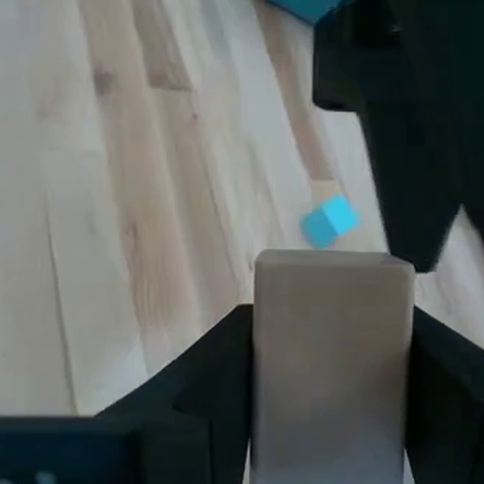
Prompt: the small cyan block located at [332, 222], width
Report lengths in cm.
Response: 3.2

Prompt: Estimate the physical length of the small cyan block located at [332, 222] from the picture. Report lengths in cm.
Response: 5.0

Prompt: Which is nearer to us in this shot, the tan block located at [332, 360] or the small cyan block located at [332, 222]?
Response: tan block

